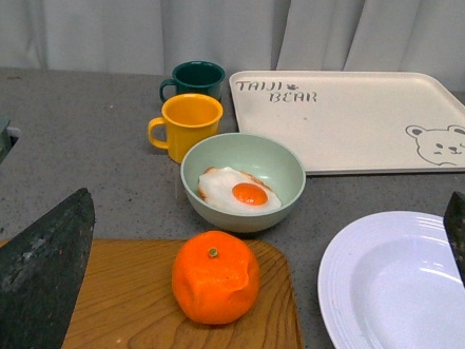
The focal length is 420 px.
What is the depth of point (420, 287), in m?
0.403
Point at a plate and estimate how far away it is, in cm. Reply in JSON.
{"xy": [346, 121], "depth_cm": 64.9}
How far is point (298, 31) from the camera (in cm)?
71.4
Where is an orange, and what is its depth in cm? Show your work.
Position in the image: (214, 271)
Edge pixels: (216, 231), (216, 324)
Apparent size = 324 - 231 = 93 px
True size ≈ 7.3 cm
Depth = focal length * true size / apparent size = 420 * 7.3 / 93 = 33.0 cm
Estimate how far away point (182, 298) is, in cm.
33.7
